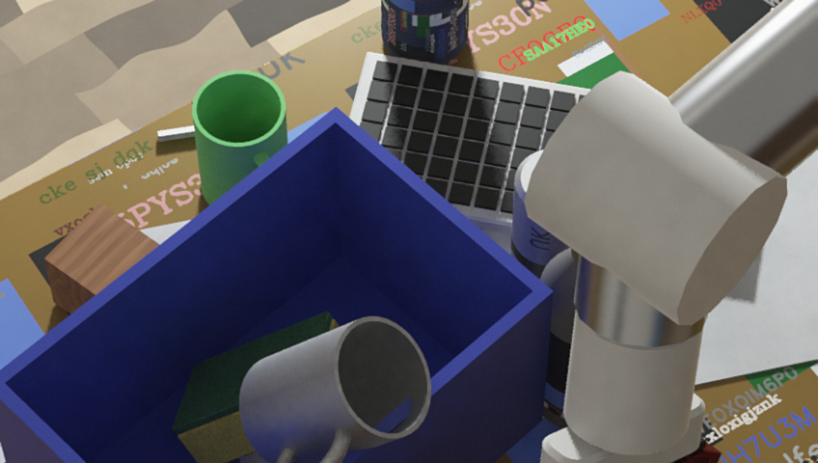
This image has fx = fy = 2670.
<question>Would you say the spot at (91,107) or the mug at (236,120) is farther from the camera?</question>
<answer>The spot at (91,107).</answer>
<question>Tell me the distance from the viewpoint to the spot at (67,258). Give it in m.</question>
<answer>About 1.84m.</answer>
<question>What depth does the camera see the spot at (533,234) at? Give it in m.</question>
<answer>About 1.79m.</answer>
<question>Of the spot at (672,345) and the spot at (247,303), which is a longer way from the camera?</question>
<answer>The spot at (247,303).</answer>
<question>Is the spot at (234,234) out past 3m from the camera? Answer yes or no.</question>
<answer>No.</answer>
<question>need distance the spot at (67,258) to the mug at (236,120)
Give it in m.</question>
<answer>About 0.17m.</answer>
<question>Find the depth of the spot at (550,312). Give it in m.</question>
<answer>About 1.71m.</answer>
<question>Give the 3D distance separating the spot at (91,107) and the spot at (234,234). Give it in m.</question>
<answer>About 1.04m.</answer>
